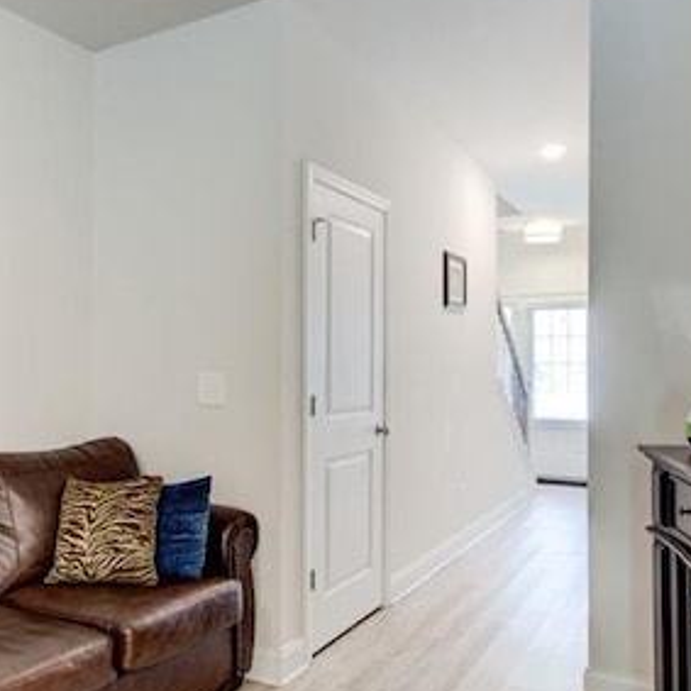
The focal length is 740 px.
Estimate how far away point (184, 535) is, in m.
2.736
